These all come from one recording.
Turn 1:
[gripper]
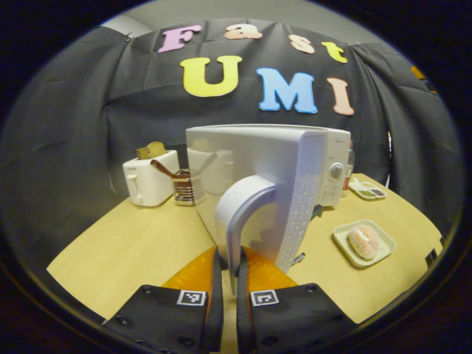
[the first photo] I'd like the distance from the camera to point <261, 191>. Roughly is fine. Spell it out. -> Ninety-eight millimetres
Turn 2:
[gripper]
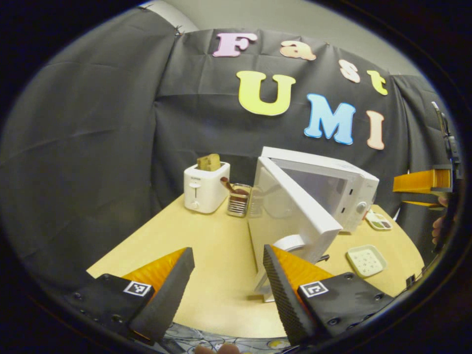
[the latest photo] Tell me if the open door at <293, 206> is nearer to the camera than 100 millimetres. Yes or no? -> No
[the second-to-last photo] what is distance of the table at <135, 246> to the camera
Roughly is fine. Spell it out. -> Two hundred eighty-one millimetres
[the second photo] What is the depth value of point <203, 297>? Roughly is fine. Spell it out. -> Two hundred twenty-seven millimetres
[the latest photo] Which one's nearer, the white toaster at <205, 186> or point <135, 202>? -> The white toaster at <205, 186>
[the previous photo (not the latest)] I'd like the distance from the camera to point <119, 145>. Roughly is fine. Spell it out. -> Seven hundred eleven millimetres
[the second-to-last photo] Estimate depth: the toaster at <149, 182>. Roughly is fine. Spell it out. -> Four hundred forty-three millimetres
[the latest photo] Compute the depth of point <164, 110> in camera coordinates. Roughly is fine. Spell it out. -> Seven hundred ninety-six millimetres
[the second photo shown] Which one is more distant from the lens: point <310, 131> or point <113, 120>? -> Point <310, 131>
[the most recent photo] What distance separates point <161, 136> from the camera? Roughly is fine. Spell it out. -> Eight hundred thirty-nine millimetres
